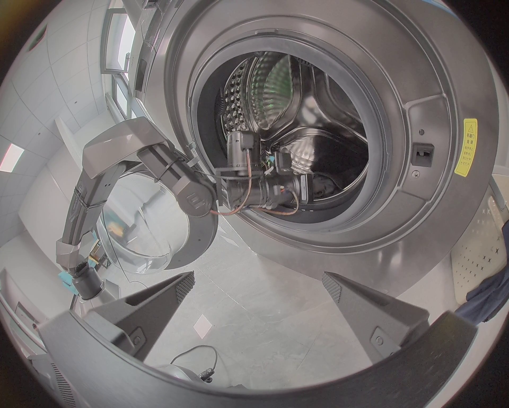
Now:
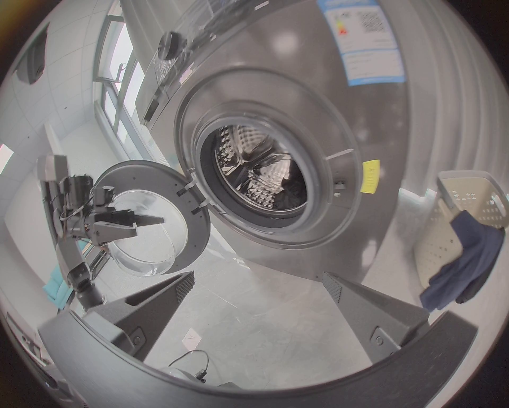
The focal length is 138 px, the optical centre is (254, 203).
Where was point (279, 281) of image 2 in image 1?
[298, 284]
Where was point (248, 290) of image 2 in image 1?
[261, 291]
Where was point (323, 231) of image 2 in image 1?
[376, 232]
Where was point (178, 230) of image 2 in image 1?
[177, 221]
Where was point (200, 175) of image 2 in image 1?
[201, 151]
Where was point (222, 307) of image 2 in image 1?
[230, 308]
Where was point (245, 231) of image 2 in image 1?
[261, 224]
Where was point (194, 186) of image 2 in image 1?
[195, 164]
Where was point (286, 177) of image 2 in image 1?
[313, 158]
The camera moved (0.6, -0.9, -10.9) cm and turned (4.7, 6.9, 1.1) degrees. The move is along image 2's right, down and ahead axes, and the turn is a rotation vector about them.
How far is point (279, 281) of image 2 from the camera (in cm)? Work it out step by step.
Match in image 1: (298, 284)
Lens distortion: too large to triangulate
Depth by eye ≈ 56.5 cm
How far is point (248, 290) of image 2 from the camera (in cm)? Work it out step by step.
Match in image 1: (261, 291)
Lens distortion: too large to triangulate
Depth by eye ≈ 58.0 cm
